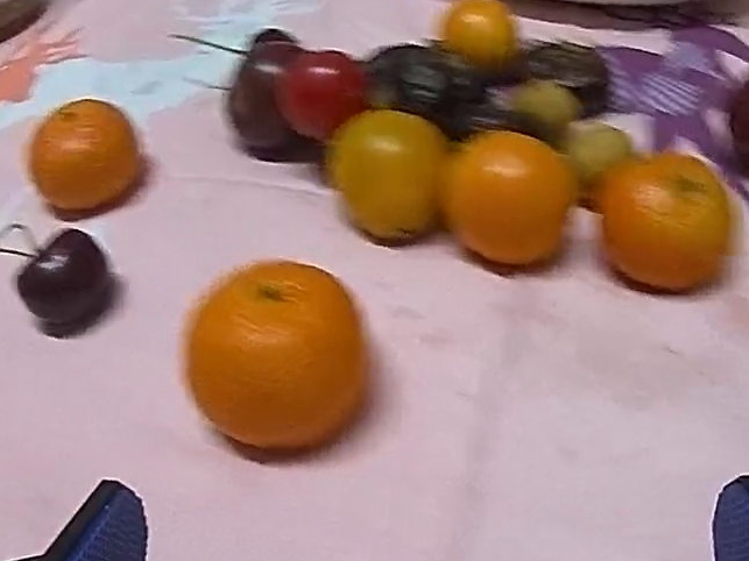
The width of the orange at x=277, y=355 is 1.7 in.
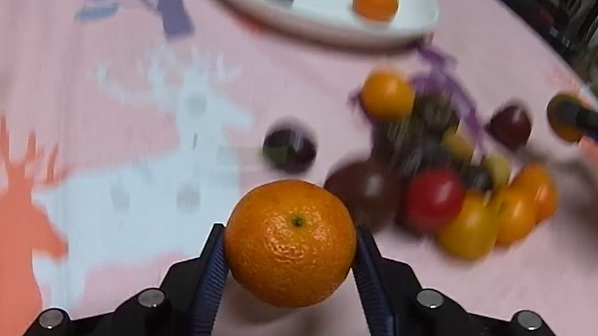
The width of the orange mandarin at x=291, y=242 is 1.7 in.
